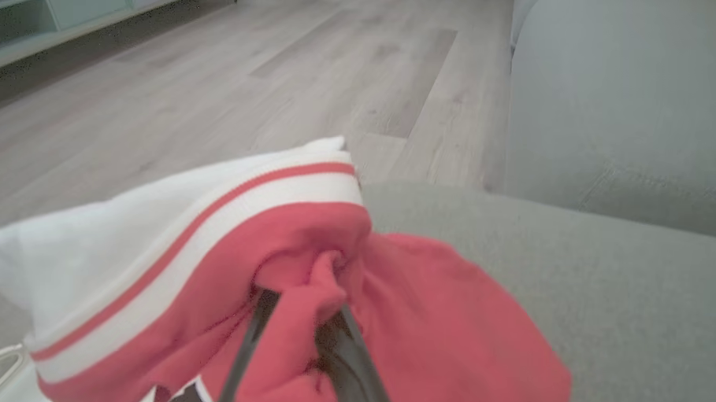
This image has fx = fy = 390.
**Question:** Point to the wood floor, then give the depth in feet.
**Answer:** <112, 105>, 4.4 ft

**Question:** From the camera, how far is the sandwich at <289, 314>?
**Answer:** Sandwich not found.

